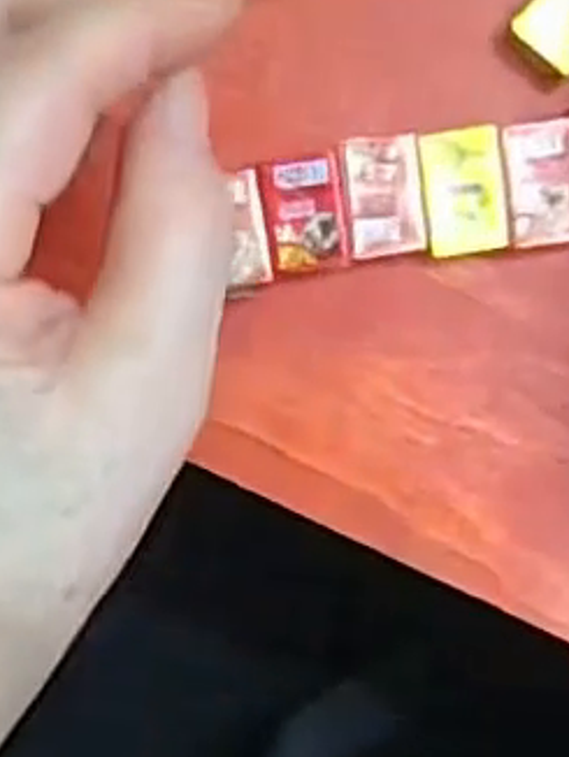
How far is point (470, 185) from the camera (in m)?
0.277
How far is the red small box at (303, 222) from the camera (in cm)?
28.3
